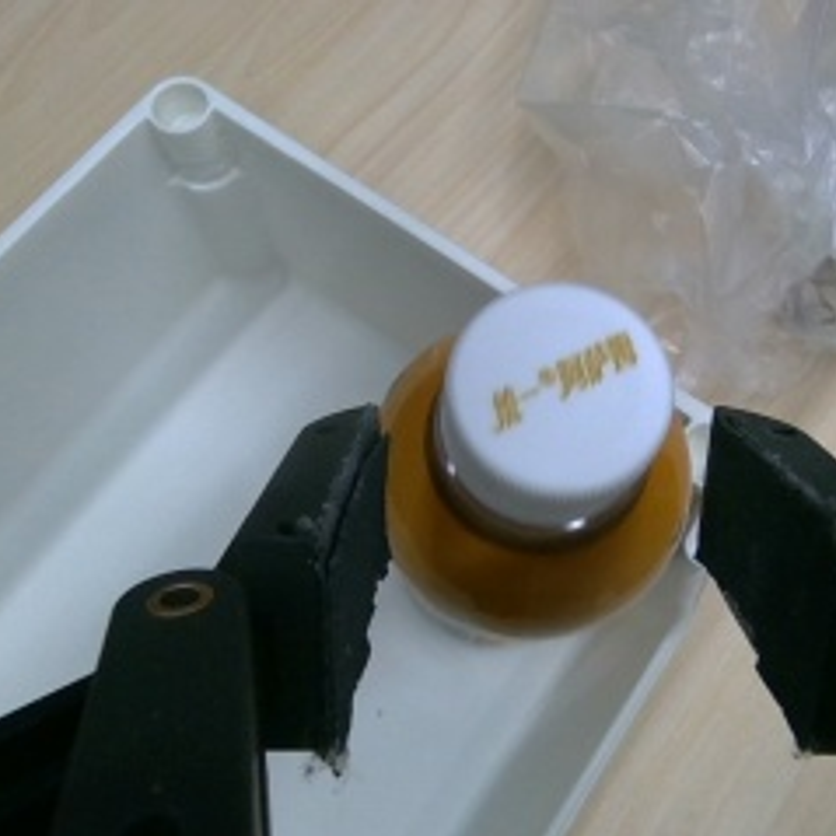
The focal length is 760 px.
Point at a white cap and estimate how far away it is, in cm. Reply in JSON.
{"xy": [557, 393], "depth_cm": 9.6}
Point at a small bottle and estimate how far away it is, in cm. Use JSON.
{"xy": [536, 466], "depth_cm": 9.4}
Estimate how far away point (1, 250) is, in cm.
19.7
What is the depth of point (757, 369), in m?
0.28
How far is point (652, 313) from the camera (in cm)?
26.9
